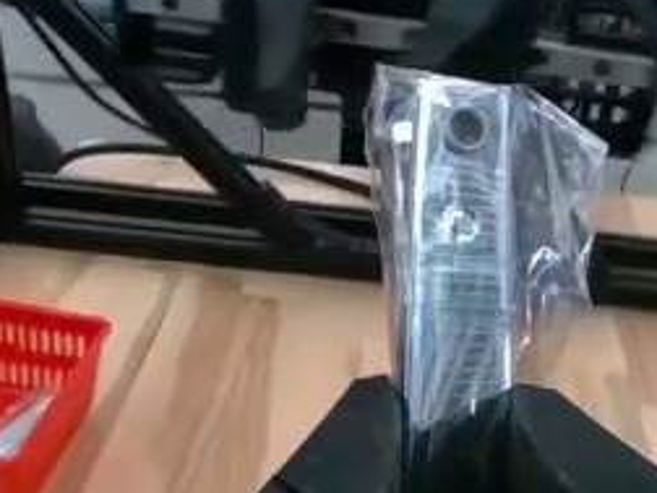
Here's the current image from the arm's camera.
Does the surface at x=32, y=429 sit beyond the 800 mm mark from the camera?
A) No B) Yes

A

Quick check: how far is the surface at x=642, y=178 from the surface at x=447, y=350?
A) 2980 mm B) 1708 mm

A

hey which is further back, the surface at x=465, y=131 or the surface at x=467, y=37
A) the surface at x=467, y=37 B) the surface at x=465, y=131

A

